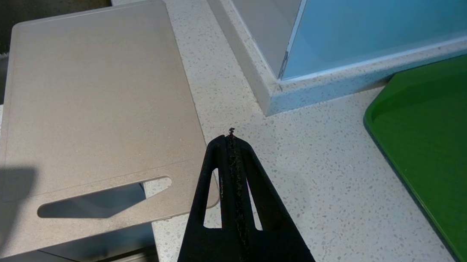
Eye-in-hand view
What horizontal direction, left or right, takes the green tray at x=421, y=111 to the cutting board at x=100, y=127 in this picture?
Left.
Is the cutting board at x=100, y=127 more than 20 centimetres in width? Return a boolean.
True
